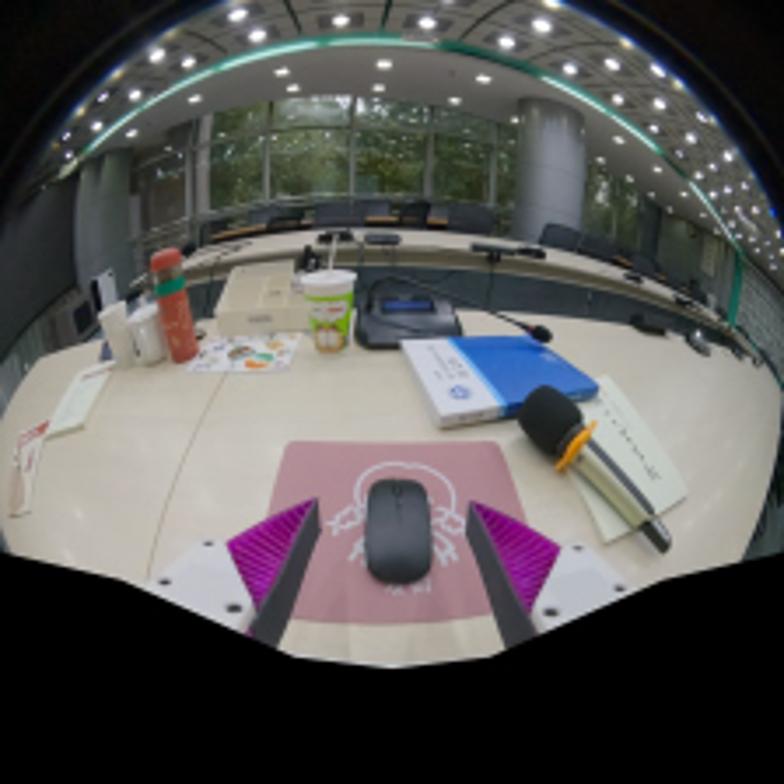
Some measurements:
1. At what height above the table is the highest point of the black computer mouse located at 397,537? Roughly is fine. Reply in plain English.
It reaches 3 cm.
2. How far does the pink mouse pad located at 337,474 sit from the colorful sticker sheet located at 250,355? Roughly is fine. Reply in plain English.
The distance is about 33 cm.
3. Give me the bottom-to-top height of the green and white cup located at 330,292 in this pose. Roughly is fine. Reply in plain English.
It's 14 cm tall.
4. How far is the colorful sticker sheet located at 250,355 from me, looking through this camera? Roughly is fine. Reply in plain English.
The depth is 52 cm.
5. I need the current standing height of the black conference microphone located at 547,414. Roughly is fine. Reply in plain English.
It stands 7 cm high.
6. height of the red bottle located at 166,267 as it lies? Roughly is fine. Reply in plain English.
Its top is 21 cm up.
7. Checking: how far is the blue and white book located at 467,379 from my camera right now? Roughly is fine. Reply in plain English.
Depth: 43 cm.
